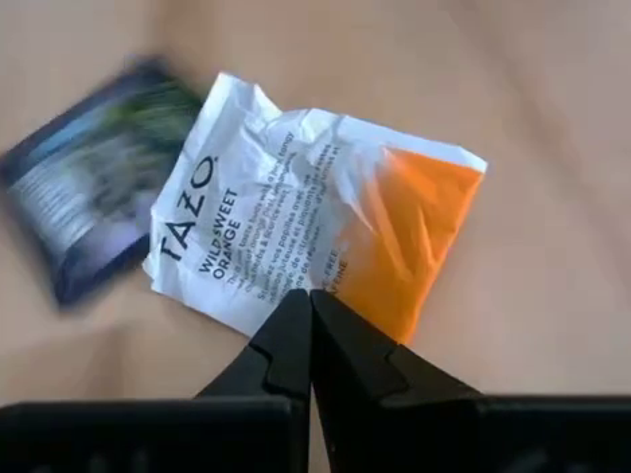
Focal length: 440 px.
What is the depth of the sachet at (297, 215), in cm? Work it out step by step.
Actual size ≈ 7.9 cm
Edge pixels: (178, 161), (435, 278)
Apparent size = √((435 − 178)² + (278 − 161)²) = 282 px
Distance = focal length × actual size ÷ apparent size = 440 × 7.9 ÷ 282 = 12.3 cm
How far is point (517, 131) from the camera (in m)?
0.13
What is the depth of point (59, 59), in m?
0.17
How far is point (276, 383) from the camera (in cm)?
6.3
